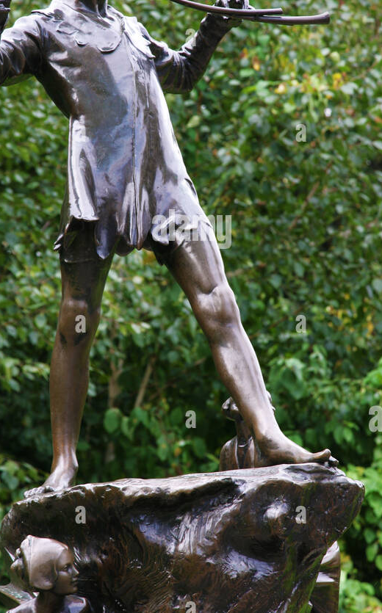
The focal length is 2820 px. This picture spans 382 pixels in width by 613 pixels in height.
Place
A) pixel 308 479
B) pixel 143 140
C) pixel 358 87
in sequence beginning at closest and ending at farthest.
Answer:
pixel 308 479, pixel 143 140, pixel 358 87

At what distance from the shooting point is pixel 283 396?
60.6 feet

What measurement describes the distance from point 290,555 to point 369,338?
427 inches

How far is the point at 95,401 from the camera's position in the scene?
21.1m

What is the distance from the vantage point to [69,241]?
9.40m

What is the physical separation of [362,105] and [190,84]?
7.78 m

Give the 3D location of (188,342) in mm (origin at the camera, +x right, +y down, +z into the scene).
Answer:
(-17, 238, 18631)

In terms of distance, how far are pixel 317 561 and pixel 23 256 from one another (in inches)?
370

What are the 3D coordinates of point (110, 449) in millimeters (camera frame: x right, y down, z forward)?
(-578, 1028, 20268)

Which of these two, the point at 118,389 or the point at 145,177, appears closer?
the point at 145,177

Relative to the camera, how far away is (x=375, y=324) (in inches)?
717

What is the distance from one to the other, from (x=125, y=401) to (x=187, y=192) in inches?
444

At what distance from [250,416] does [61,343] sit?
1.09 meters

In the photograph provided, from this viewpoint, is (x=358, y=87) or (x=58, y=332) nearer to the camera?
(x=58, y=332)

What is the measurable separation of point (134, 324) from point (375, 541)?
2590 mm

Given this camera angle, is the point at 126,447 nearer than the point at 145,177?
No

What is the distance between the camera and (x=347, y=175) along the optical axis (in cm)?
1840

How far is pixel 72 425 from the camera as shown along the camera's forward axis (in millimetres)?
9507

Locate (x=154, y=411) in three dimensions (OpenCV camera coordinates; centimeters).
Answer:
(-25, 73, 1964)

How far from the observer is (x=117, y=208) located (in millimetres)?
9363

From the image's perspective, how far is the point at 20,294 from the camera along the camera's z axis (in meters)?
17.2

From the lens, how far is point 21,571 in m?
8.40

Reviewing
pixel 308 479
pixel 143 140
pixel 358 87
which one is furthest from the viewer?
pixel 358 87
